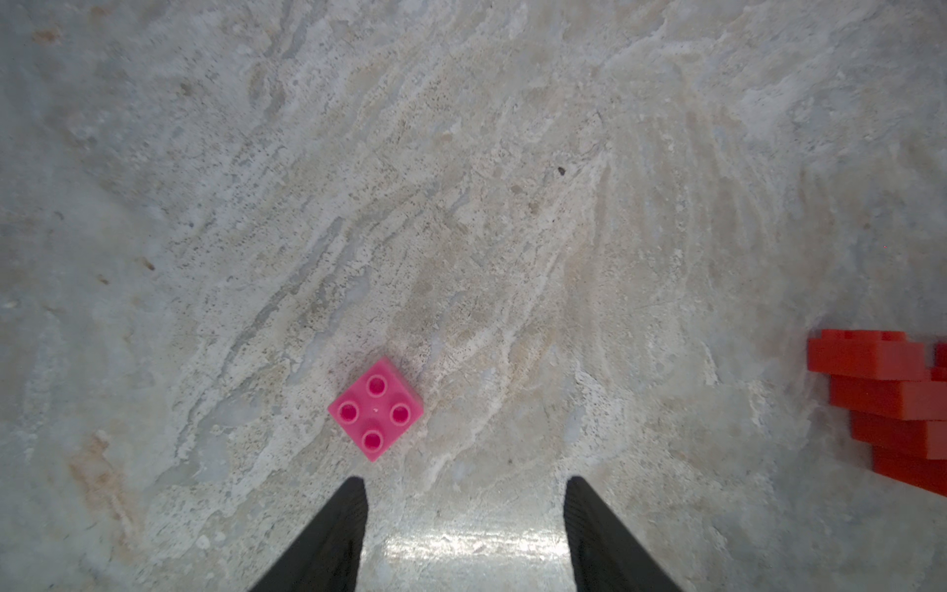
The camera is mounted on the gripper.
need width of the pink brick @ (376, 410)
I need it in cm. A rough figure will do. 3cm or so.
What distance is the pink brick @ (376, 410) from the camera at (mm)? Close to 153mm.
